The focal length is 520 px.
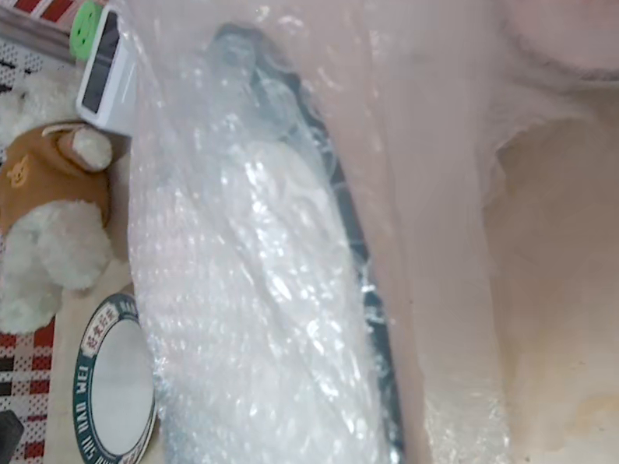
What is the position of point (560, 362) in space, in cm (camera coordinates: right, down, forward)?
(14.0, 6.7, 27.1)

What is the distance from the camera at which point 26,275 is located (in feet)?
2.110

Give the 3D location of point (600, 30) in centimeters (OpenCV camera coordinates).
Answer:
(16.9, -10.9, 28.2)

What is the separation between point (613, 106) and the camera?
0.270m

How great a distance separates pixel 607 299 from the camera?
25.9 cm

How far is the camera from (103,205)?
0.700m

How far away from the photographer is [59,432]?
0.715 meters

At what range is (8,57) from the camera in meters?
0.886

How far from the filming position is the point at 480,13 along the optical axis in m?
0.342

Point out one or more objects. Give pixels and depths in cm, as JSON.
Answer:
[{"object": "bare dark-rimmed plate", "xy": [120, 387], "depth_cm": 61.3}]

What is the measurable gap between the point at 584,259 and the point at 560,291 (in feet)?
0.070

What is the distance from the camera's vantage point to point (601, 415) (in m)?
0.253
